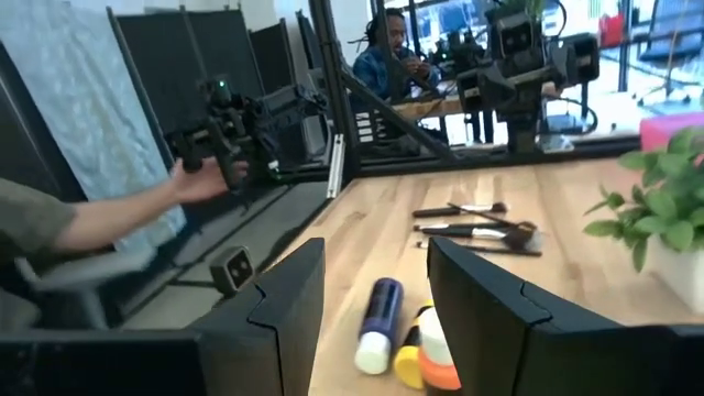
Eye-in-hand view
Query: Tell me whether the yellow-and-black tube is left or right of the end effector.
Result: right
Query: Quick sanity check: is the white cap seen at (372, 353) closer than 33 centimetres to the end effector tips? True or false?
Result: true
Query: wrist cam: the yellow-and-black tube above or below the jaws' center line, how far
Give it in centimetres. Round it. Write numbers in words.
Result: seventeen centimetres down
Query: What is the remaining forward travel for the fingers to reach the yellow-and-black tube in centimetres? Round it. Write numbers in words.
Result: twelve centimetres
